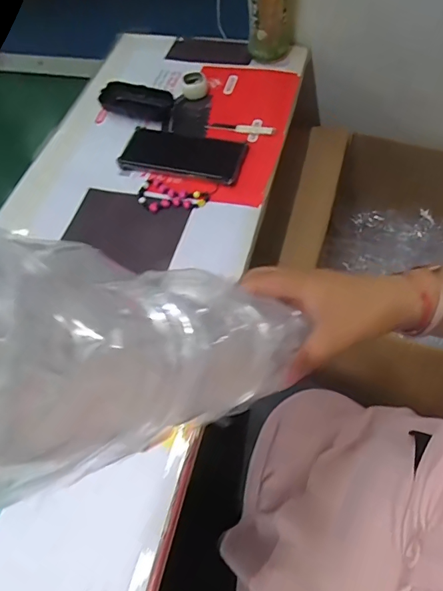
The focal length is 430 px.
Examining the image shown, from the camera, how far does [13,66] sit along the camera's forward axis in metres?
0.876

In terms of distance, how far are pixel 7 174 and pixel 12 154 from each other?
0.199 ft

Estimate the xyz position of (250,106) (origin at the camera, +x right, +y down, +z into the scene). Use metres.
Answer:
(0.045, -0.287, 0.632)

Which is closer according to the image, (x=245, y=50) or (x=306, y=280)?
(x=306, y=280)

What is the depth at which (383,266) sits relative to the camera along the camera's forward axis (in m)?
0.815

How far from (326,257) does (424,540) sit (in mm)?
610

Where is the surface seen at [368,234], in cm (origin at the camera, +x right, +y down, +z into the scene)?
(30.0, -12.5, 85.2)

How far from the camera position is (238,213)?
1.737ft

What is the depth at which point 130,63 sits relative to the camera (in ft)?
2.250

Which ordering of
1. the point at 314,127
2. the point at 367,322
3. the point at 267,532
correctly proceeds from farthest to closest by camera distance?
the point at 314,127 > the point at 267,532 > the point at 367,322

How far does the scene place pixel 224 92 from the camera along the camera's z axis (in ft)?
2.137

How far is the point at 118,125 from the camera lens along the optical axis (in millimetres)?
617

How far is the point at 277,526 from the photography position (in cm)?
41.6

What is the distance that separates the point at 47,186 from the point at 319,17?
0.472 meters

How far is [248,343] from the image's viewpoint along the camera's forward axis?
10.74 inches

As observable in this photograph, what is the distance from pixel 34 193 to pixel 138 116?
0.186 metres

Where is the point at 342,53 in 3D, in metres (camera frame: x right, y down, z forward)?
(0.192, -0.384, 0.653)

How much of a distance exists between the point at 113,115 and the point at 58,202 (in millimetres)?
153

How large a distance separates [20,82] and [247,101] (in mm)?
583

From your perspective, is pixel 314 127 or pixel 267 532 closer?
pixel 267 532

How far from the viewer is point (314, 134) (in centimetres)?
72.5

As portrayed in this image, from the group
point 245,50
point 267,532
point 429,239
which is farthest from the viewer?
point 429,239

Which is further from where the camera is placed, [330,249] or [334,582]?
[330,249]
